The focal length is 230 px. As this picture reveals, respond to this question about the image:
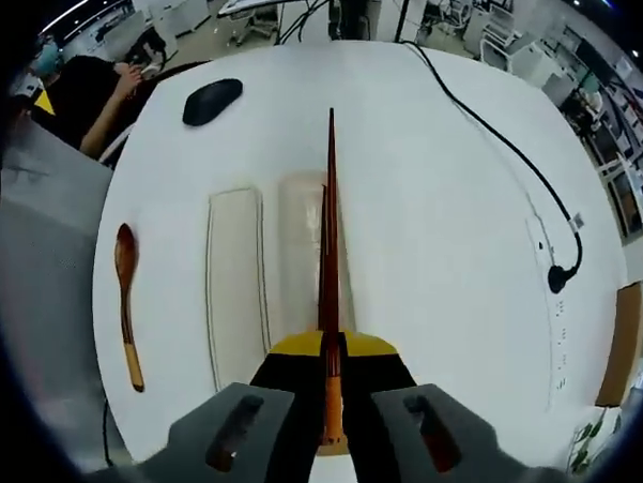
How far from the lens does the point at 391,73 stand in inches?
11.31

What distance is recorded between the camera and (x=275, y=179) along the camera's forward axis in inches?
8.48

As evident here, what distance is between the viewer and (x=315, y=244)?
192 mm

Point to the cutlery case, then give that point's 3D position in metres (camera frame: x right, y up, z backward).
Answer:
[301, 259], at (-0.017, -0.015, -0.188)

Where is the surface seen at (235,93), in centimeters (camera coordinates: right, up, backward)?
(-12.3, 20.6, -25.2)

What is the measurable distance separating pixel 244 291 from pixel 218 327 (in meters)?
0.040

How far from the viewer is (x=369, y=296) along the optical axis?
180 millimetres

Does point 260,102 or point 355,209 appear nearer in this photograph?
point 355,209

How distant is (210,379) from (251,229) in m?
0.144

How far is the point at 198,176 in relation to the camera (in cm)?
21.9

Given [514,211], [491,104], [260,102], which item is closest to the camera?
[514,211]

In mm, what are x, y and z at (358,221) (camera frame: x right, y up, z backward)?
(34, 18, -201)

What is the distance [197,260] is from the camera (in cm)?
18.8

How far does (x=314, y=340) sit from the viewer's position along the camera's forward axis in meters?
0.097

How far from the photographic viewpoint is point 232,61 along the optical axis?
311 millimetres

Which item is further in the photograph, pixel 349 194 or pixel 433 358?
pixel 349 194

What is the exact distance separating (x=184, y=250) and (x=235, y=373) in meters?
0.123
